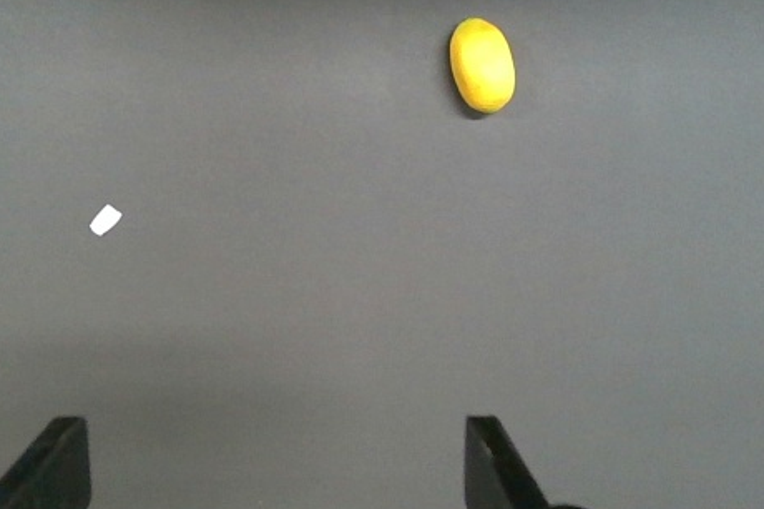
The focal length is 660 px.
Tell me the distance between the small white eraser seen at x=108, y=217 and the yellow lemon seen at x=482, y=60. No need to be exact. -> They're about 13 in apart.
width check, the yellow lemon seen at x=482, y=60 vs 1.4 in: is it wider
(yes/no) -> Yes.
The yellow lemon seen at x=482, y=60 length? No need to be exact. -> 3 in or so.
